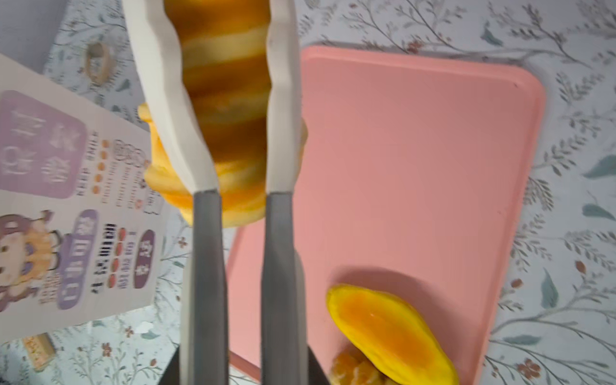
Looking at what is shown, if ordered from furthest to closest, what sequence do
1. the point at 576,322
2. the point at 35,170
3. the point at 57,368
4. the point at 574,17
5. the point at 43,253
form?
the point at 57,368 → the point at 574,17 → the point at 576,322 → the point at 43,253 → the point at 35,170

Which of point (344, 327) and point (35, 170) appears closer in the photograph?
point (35, 170)

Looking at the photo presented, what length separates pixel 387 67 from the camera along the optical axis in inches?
15.73

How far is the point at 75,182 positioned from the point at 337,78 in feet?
1.045

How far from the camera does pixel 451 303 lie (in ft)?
1.156

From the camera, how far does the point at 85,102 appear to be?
27.8 centimetres

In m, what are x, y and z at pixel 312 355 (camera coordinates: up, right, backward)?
(-0.041, 0.000, -0.090)

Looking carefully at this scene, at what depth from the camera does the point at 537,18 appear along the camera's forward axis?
1.254 ft

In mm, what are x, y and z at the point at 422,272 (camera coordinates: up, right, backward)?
(-75, 111, -361)

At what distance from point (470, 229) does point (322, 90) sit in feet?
0.704

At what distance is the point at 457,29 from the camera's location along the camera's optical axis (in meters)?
0.396

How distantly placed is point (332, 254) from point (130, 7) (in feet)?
1.077

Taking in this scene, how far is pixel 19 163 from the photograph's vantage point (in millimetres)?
221

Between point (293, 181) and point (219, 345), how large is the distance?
0.122 ft

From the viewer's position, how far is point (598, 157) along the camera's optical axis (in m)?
0.354

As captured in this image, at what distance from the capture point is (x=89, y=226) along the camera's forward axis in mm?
305

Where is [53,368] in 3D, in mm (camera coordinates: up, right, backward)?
(-253, -386, -434)

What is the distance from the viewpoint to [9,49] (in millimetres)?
522

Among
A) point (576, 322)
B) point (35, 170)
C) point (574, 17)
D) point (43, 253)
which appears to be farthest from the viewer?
point (574, 17)

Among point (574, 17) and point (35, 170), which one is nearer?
point (35, 170)

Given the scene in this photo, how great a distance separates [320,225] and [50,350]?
452mm

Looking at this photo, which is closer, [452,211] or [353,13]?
[452,211]

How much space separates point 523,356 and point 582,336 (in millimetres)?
48
